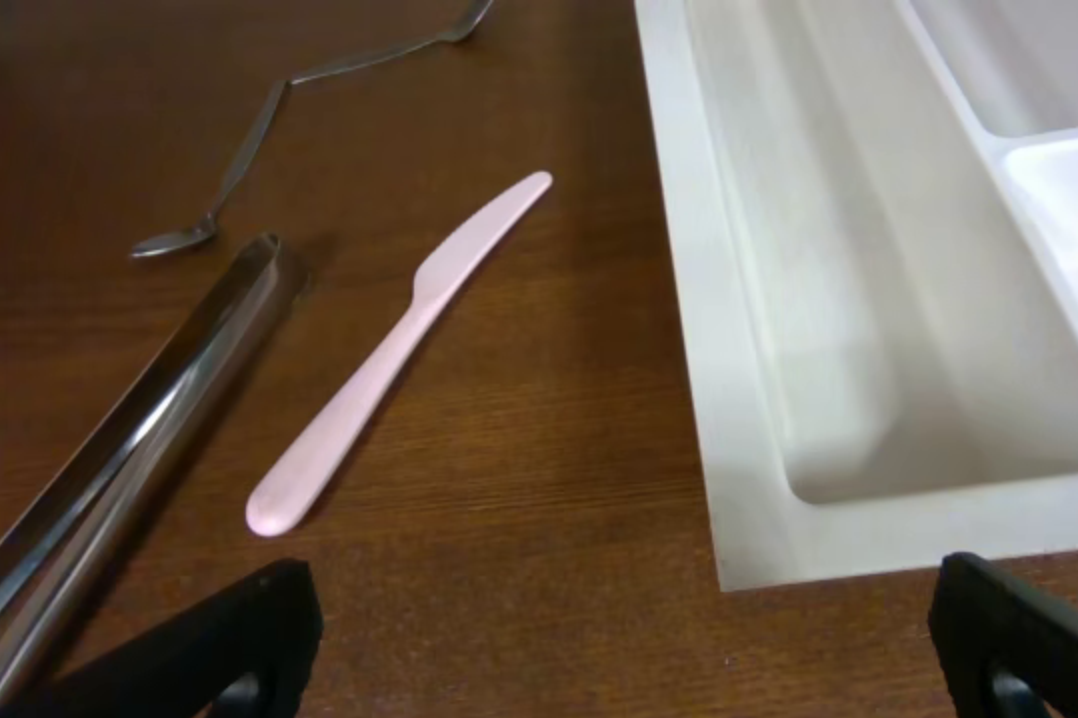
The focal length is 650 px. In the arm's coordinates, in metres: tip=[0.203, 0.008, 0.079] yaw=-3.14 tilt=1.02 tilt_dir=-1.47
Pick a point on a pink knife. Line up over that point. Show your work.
Pink knife: pixel (297, 479)
Spot straight below the gripper: (681, 671)
Offset right in the picture ~ -0.128 m
Offset up in the picture ~ 0.059 m
Picture right, in the arm's axes = (cos(yaw), sin(yaw)) = (cos(-3.14), sin(-3.14)) = (-1.000, -0.002)
Picture up, in the arm's axes = (-sin(yaw), cos(yaw)) = (0.002, -1.000)
Move = offset right * picture right + offset up * picture up = -0.128 * (-1.000, -0.002) + 0.059 * (0.002, -1.000) = (0.128, -0.059) m
Goal = tip + move = (0.203, 0.008) + (0.128, -0.059) = (0.331, -0.051) m
Distance to move = sqrt(0.128**2 + (-0.059)**2) = 0.141 m
Lined up before moving (within 0.02 m)? 0.141 >= 0.02, so no
